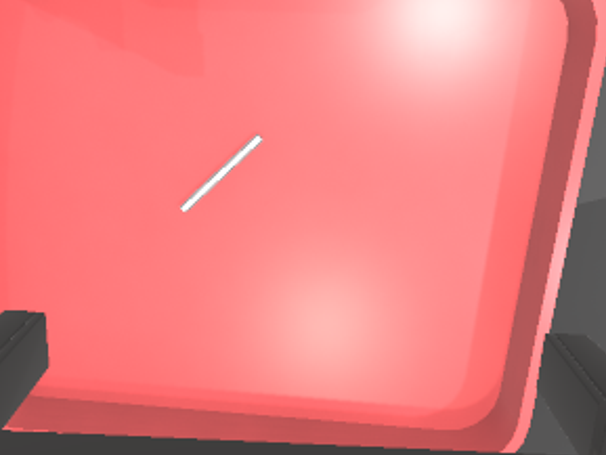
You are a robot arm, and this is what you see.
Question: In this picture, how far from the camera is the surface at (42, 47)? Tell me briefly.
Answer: From where the picture was taken, the surface at (42, 47) is about 26.8 centimetres away.

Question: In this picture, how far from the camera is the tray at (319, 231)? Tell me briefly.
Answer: From where the picture was taken, the tray at (319, 231) is about 28.6 centimetres away.

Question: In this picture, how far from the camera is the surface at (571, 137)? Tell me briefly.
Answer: From where the picture was taken, the surface at (571, 137) is about 25.6 centimetres away.

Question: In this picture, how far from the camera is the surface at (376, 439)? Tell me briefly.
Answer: From where the picture was taken, the surface at (376, 439) is about 29.5 centimetres away.

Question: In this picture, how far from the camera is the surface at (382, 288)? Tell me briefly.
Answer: From where the picture was taken, the surface at (382, 288) is about 29.2 centimetres away.

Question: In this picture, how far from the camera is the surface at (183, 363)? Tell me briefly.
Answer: From where the picture was taken, the surface at (183, 363) is about 29.9 centimetres away.

